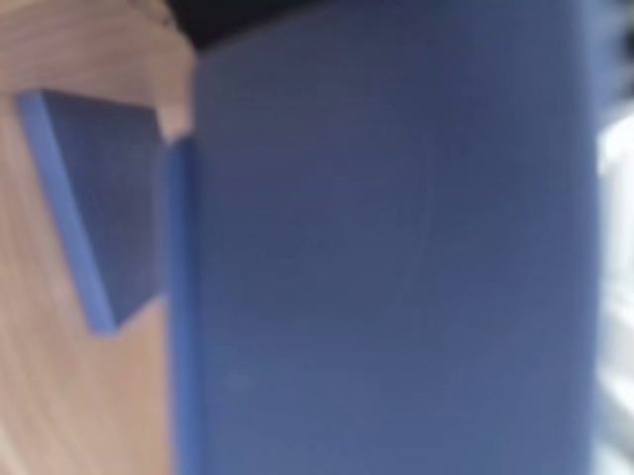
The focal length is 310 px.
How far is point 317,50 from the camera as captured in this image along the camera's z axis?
6.6 centimetres

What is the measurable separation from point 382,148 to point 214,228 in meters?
0.044

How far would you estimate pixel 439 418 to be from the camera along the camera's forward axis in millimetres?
61

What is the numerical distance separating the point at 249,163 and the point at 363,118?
0.028 m

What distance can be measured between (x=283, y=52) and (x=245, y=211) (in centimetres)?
3.6

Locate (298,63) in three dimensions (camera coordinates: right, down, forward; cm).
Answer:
(-0.6, -4.2, 6.8)

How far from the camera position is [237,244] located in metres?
0.075

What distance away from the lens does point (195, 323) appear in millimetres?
93

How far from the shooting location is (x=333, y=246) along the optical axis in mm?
88

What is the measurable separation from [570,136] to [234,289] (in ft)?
0.254

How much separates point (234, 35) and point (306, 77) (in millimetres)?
30

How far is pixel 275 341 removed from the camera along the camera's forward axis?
9.8 centimetres

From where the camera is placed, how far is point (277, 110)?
0.074 m

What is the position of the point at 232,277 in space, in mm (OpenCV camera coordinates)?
(-23, 6, 79)

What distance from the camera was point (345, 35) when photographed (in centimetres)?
6.3

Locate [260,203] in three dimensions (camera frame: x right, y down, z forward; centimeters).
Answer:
(-1.5, -1.2, 7.2)

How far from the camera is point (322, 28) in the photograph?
2.55 inches
